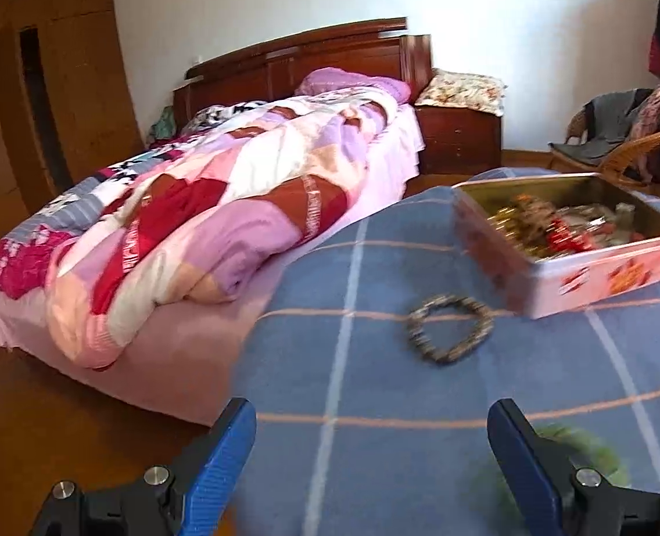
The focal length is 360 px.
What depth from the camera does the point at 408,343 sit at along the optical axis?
220 millimetres

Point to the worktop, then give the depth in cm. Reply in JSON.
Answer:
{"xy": [396, 517], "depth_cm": 12.6}

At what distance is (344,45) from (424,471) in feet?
8.09

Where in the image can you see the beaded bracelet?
(448, 328)

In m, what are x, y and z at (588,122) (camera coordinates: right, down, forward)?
(1.088, -0.682, 1.167)

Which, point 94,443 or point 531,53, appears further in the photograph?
point 531,53

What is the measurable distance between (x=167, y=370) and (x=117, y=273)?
0.743 feet

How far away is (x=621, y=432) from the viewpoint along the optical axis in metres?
0.13

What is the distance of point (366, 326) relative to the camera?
9.34 inches

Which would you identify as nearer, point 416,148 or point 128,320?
point 128,320

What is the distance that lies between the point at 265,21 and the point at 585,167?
2.37 metres

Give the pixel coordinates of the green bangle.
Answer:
(594, 448)

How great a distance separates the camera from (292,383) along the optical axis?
20.4cm

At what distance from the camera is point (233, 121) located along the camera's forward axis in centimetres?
138.3

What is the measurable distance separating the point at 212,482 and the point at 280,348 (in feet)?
0.51

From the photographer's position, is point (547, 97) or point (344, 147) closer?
point (344, 147)

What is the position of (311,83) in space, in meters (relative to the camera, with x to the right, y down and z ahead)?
(-0.140, -1.132, 1.984)

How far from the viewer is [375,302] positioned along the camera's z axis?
0.842 ft

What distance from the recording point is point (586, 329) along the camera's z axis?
19.7 centimetres

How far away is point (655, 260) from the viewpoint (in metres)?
0.20
